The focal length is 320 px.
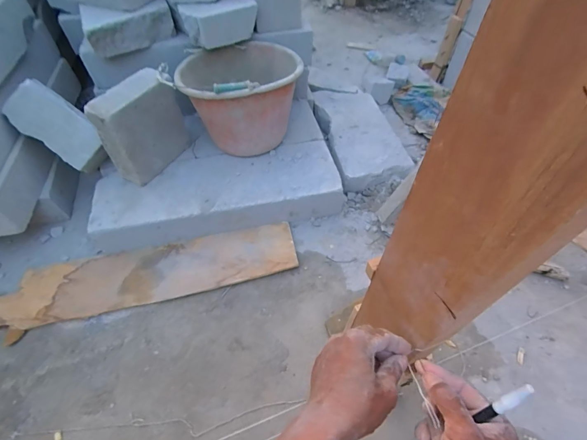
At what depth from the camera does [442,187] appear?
249 millimetres

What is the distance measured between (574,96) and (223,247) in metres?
0.718

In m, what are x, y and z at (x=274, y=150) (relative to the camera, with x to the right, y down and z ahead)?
(-0.052, -0.188, 0.875)

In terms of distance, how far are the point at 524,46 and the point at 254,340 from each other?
63.9cm

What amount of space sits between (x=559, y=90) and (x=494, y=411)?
0.273 meters

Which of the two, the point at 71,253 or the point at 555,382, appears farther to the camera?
the point at 71,253

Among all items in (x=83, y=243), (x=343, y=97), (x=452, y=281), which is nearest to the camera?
(x=452, y=281)

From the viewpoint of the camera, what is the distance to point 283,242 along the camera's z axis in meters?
0.796

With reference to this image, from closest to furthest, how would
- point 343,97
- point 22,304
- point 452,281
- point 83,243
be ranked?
point 452,281 → point 22,304 → point 83,243 → point 343,97

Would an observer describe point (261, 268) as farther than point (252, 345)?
Yes

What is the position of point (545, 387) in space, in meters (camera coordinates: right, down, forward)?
(0.477, 0.317, 0.605)

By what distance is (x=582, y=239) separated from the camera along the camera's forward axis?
2.707 ft

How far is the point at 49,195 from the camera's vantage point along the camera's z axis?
31.53 inches

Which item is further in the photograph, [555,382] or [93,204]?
[93,204]

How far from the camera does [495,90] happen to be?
185mm

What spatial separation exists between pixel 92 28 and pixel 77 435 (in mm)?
844

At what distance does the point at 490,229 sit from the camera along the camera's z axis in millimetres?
217

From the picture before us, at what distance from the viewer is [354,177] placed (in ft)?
2.854

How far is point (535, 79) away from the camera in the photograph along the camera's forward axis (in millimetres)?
162

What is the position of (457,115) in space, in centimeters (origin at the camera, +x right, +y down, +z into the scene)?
(11.1, -7.1, 21.7)

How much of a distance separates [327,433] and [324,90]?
1082 millimetres

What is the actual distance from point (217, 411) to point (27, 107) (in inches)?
29.99

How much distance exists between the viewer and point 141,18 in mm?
772
